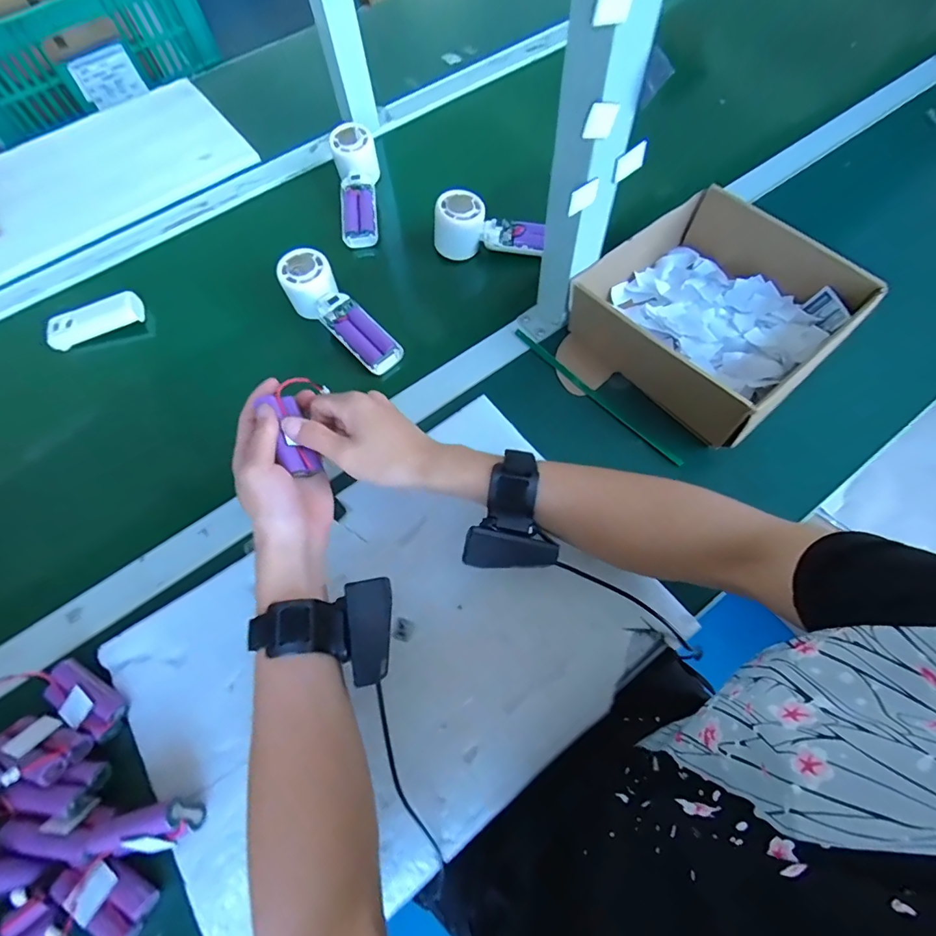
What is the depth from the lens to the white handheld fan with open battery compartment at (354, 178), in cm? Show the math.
Opposite edges: (348, 122), (366, 249)
Real size across the line of sight ≈ 16.7 cm
Size in the image = √((366 - 348)² + (249 - 122)²) = 128 px
Focal length ≈ 460 px
Depth = focal length × real size / size in the image = 460 × 16.7 / 128 = 60.0 cm
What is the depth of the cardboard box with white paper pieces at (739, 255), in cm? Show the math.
Opposite edges: (603, 256), (808, 376)
Real size across the line of sight ≈ 24.0 cm
Size in the image = √((808 - 603)² + (376 - 256)²) = 238 px
Depth = focal length × real size / size in the image = 460 × 24.0 / 238 = 46.4 cm
